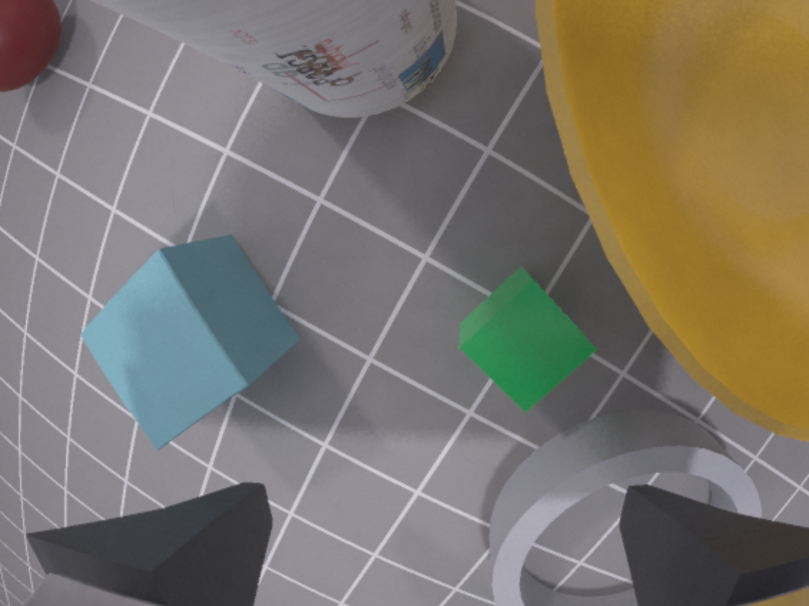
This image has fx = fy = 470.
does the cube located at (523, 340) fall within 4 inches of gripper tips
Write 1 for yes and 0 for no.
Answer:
1
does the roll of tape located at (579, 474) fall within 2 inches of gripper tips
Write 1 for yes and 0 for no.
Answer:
1
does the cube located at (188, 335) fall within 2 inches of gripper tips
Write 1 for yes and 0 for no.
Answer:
0
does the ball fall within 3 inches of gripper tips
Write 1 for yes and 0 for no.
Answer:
0
